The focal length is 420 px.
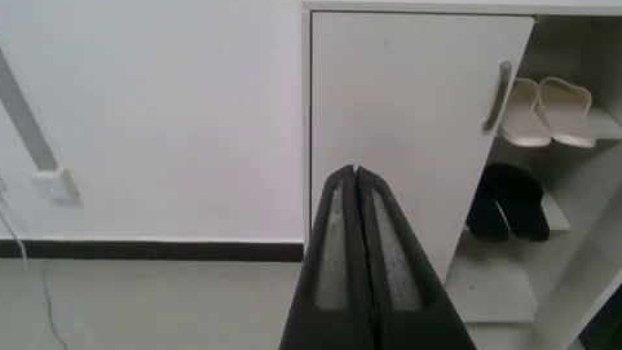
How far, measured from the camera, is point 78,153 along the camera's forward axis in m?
0.794

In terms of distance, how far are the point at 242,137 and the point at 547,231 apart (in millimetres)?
530

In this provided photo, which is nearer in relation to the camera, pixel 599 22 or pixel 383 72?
pixel 383 72

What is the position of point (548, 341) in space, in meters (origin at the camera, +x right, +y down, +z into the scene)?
(0.418, 0.293, 0.714)

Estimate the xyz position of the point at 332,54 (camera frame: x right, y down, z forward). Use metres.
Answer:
(0.021, -0.116, 0.416)

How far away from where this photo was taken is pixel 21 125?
74.0 centimetres

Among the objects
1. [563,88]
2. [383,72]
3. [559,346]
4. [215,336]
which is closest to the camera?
[383,72]

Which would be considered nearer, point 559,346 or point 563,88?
point 563,88

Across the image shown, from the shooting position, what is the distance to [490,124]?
0.462m

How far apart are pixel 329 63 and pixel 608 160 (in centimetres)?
43.9

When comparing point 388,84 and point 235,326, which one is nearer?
point 388,84

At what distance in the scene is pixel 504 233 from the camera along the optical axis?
0.642 metres

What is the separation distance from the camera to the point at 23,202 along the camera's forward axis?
87.4 cm

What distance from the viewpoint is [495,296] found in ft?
2.547

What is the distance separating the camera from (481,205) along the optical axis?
686mm

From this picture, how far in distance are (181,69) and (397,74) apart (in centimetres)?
39.9

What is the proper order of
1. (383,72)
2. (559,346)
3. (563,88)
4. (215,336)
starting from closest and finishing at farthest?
(383,72), (563,88), (559,346), (215,336)

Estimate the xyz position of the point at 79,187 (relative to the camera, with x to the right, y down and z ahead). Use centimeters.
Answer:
(-45.9, 2.6, 84.7)

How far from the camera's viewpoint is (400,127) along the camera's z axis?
1.545 ft

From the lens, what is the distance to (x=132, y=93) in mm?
718

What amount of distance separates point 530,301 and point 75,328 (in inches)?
35.16

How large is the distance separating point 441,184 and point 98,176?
64.9 centimetres

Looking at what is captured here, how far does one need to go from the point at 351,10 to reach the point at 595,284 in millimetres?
541
